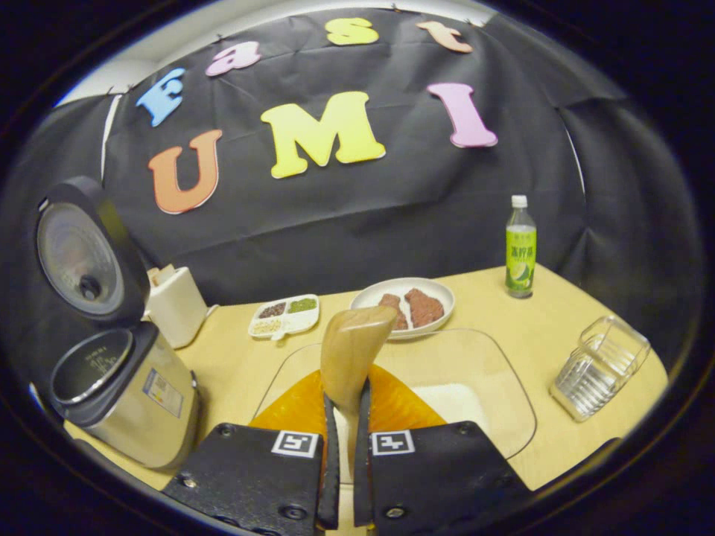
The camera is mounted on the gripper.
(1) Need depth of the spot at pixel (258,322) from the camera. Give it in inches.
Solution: ~18.7 in
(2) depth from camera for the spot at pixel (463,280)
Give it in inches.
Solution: ~21.1 in
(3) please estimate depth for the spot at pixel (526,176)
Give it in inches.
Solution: ~22.8 in
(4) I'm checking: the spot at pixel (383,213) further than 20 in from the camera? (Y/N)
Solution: Y
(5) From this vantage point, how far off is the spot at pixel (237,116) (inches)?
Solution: ~21.3 in
